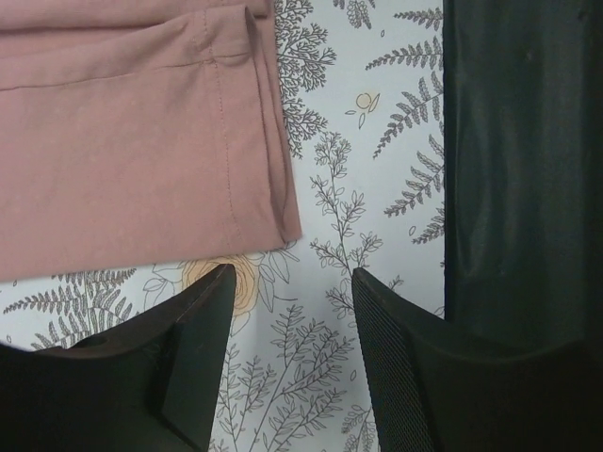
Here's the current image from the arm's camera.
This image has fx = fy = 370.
what is distance of the spot at [517, 62] to the camera
Round it.
=> 18 cm.
What's the as-the-crow-flies distance from the spot at [517, 62] to the spot at [231, 201]? Round it.
=> 15 cm.
What's the distance to the spot at [259, 83] from the camera position? Round it.
=> 18 cm.
Please tell me the depth of the spot at [109, 147] as seen from the camera. Round it.
=> 19 cm.
